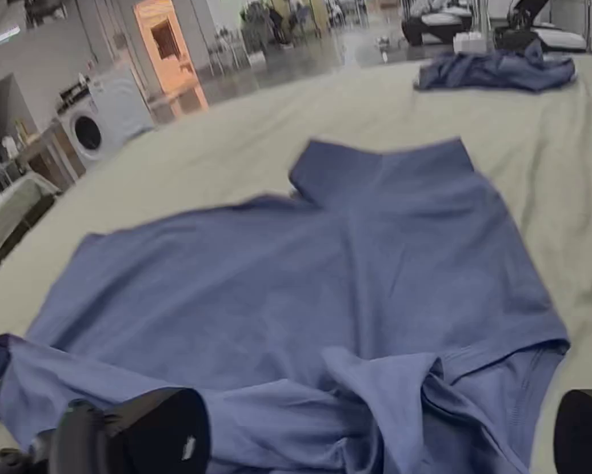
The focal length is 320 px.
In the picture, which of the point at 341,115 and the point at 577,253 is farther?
the point at 341,115

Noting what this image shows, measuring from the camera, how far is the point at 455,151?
32.5 centimetres

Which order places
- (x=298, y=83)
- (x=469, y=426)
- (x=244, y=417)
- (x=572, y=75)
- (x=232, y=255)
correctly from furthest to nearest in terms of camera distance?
(x=298, y=83)
(x=572, y=75)
(x=232, y=255)
(x=244, y=417)
(x=469, y=426)

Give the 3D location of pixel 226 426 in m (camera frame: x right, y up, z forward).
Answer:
(-0.046, -0.109, 0.170)

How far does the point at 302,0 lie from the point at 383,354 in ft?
24.99

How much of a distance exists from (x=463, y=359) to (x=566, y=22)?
4.15 meters

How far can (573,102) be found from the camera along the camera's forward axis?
37.9cm

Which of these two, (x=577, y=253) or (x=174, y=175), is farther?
(x=174, y=175)

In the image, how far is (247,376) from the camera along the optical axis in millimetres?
221

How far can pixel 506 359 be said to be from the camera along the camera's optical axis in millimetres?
157

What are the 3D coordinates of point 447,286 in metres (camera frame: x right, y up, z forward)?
(0.108, -0.036, 0.215)

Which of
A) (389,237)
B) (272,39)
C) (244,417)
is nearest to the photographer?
(244,417)

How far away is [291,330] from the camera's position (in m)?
0.24

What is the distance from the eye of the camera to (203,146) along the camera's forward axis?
0.69 m

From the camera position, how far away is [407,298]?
221 millimetres

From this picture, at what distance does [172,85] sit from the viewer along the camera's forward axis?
699.4 cm

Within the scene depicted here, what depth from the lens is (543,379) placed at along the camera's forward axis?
0.458 feet

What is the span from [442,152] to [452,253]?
149 millimetres

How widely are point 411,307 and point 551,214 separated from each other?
0.541 feet

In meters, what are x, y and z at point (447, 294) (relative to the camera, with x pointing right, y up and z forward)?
(0.106, -0.041, 0.210)

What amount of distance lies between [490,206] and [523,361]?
0.15 metres

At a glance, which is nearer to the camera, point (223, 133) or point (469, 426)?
point (469, 426)

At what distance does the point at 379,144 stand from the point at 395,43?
406.1 centimetres
